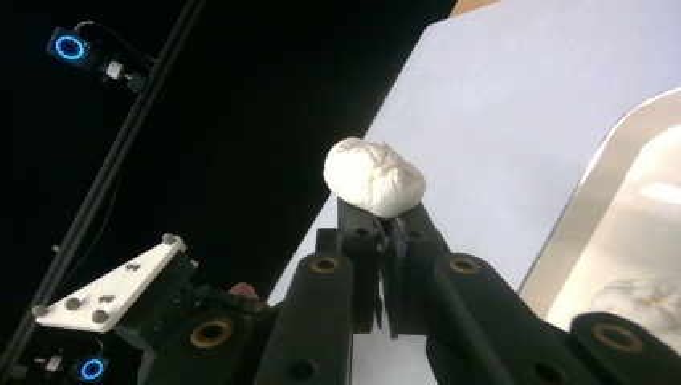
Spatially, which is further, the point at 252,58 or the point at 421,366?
the point at 252,58

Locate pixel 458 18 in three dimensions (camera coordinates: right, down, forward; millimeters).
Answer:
(143, -210, 419)

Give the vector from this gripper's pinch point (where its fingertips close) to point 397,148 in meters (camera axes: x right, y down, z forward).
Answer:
(0.056, -0.056, 0.282)

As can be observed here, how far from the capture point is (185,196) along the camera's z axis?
100.2 centimetres

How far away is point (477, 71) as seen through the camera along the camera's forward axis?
1.096 ft

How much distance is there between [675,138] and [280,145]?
924 mm

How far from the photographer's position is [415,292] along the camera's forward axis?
0.271ft

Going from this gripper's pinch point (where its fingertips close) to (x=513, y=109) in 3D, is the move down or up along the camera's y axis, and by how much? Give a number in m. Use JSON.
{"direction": "up", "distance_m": 0.071}

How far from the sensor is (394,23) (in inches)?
39.57

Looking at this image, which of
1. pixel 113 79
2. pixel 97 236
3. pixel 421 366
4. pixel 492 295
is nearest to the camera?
pixel 492 295

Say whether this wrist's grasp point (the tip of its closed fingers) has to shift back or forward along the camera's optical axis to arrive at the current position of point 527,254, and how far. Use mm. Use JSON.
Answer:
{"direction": "forward", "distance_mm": 93}

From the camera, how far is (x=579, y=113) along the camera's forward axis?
0.723 feet

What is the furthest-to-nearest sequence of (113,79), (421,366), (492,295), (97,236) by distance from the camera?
(97,236)
(113,79)
(421,366)
(492,295)

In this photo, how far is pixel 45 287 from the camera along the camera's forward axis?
96.5cm

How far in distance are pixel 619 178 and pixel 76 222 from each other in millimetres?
1164

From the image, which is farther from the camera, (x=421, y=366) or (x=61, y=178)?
(x=61, y=178)

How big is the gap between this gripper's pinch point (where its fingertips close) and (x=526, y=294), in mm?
116

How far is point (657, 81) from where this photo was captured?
0.189 meters

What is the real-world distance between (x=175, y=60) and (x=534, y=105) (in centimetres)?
92.3

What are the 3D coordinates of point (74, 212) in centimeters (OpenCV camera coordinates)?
(-72.7, 5.6, 95.0)

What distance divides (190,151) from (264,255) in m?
0.382

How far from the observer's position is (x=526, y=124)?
253mm

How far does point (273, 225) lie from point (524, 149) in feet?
2.970

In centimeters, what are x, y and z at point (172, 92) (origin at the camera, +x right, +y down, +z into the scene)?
(-45.0, -26.9, 93.5)

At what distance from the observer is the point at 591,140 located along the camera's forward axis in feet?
0.673

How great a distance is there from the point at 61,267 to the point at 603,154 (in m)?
1.218

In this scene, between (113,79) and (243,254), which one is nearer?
(113,79)
